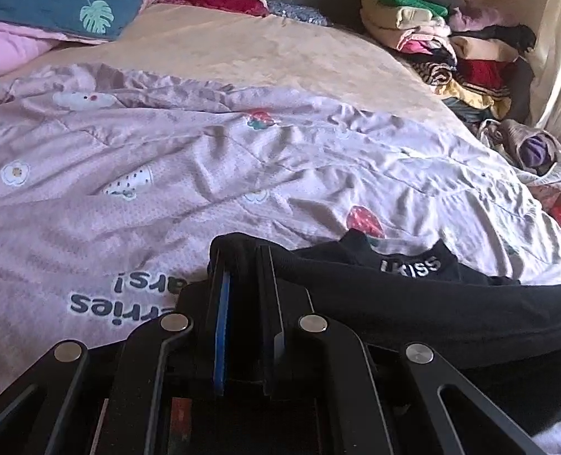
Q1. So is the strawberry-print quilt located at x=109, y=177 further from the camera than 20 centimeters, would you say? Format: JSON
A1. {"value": true}

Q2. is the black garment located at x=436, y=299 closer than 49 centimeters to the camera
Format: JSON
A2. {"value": true}

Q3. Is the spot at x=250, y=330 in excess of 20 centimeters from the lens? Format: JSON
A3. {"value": false}

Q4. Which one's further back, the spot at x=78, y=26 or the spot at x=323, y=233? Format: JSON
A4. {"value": "spot at x=78, y=26"}

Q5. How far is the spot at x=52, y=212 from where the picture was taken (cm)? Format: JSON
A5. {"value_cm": 28.3}

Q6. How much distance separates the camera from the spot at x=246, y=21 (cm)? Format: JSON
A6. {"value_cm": 117.9}

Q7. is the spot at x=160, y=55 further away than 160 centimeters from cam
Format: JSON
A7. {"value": false}

